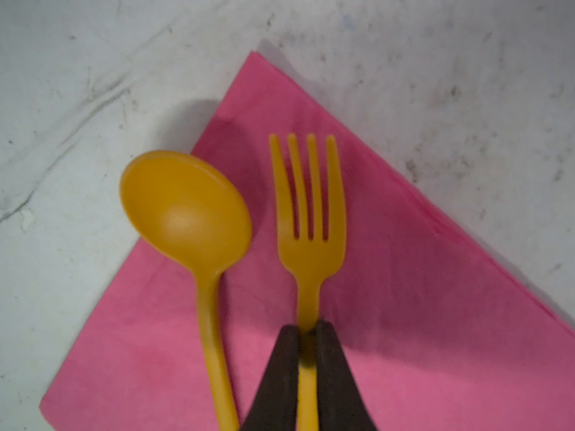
For a viewer looking at a mirror reflection of this photo, which item sits on the left-hand side, the fork at (309, 255) or the spoon at (187, 213)?
Answer:
the fork
If this photo were mirrored top-to-bottom, would the spoon at (187, 213) appear on the right or left of the fork at (309, 255)?
Answer:
left
In the picture, is moving to the napkin at (427, 325) from the centre a move towards or away from the right edge?
Answer:
towards
